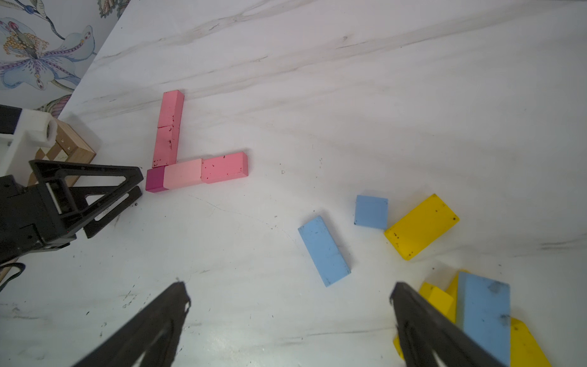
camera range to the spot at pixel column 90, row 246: 30.4 cm
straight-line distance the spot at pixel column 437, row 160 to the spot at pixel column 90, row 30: 71.0 cm
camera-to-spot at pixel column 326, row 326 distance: 21.7 cm
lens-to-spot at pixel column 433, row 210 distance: 20.8 cm
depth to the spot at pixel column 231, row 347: 23.0 cm
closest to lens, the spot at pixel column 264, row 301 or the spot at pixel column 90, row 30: the spot at pixel column 264, row 301
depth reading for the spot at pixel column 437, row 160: 23.4 cm
